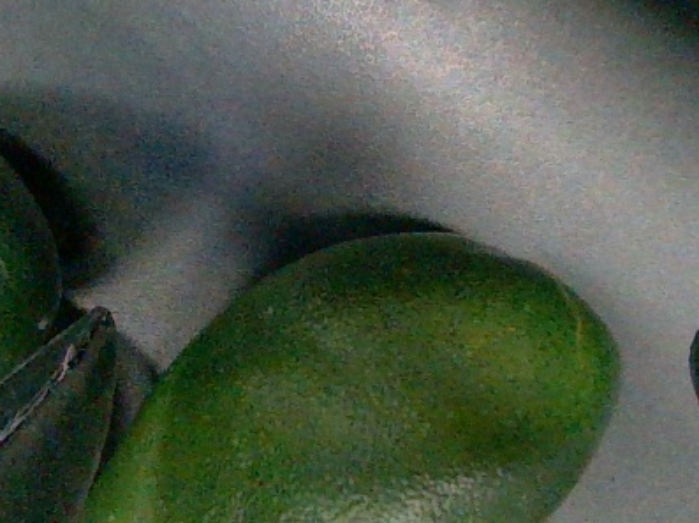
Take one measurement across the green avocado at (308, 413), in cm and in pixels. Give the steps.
Real span ≈ 7.3 cm
Endpoints: (141, 413), (610, 413)
Span in pixels = 610 - 141 = 469 px
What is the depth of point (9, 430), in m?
0.074
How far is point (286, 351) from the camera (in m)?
0.103
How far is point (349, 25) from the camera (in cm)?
13.6
